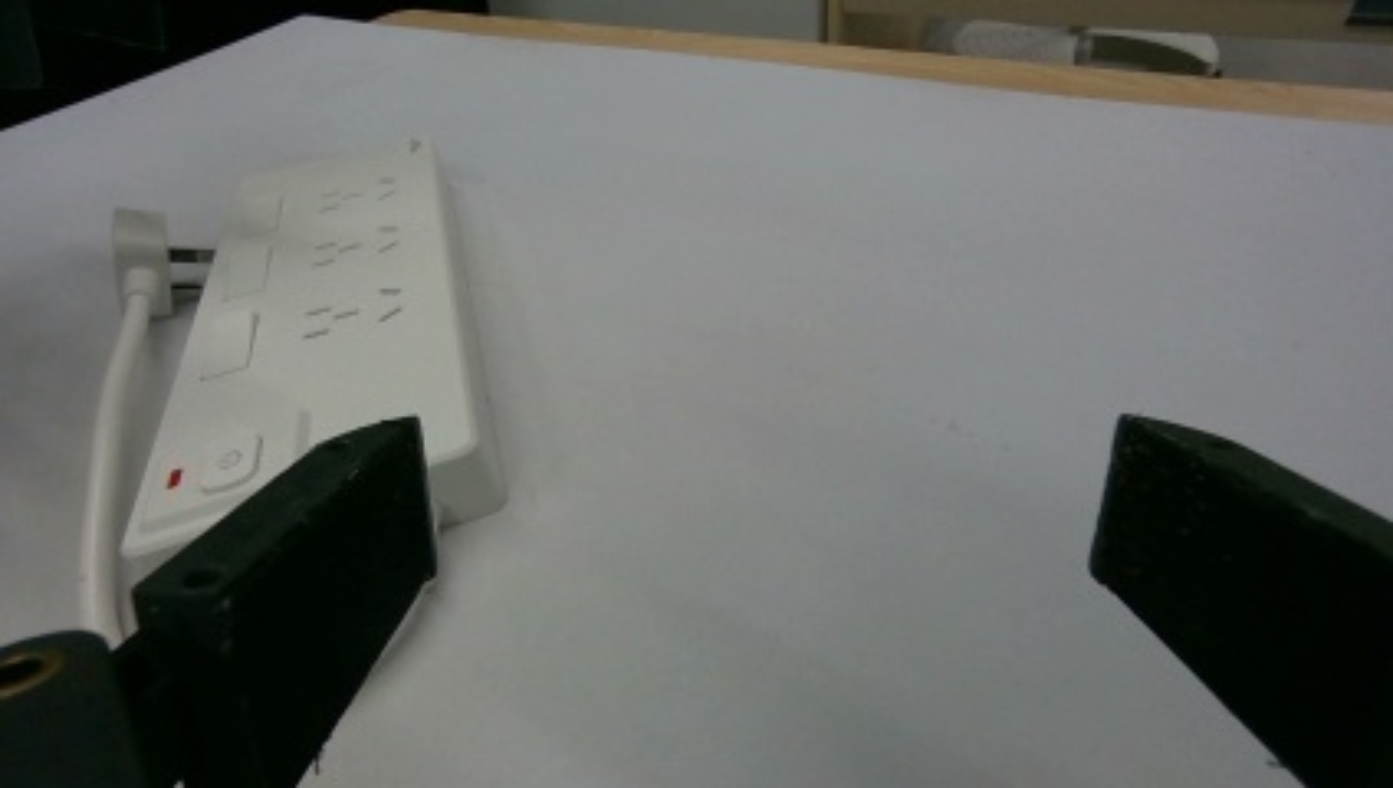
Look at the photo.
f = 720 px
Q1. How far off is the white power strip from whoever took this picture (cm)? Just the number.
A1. 23.1

